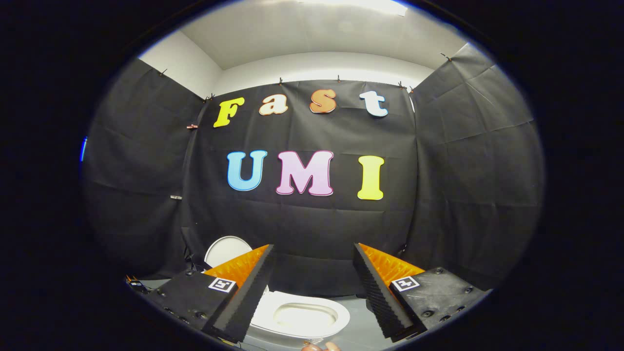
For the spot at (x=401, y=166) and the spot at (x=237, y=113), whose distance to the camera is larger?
The spot at (x=237, y=113)
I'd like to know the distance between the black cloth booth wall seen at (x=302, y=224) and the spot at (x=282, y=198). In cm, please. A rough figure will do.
24 cm
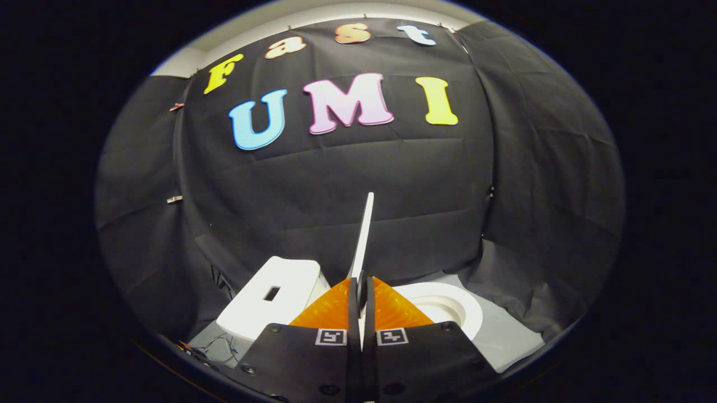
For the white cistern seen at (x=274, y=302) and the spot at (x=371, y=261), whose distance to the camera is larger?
The spot at (x=371, y=261)
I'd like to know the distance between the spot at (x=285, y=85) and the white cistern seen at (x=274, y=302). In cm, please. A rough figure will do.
103 cm
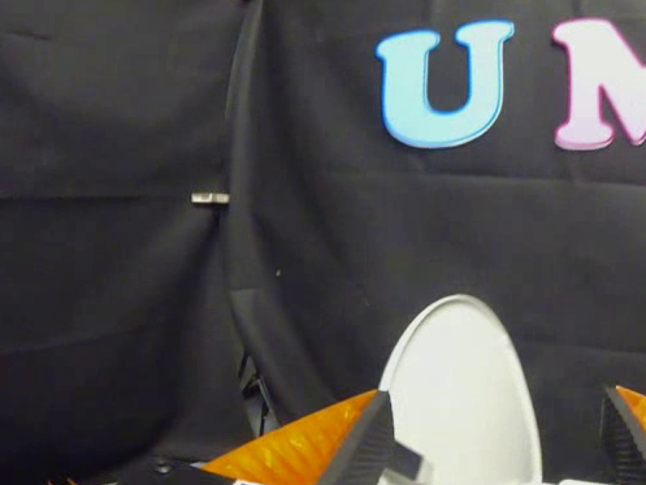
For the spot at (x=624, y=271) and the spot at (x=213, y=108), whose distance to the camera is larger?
The spot at (x=213, y=108)
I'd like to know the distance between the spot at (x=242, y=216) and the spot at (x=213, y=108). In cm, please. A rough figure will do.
40 cm
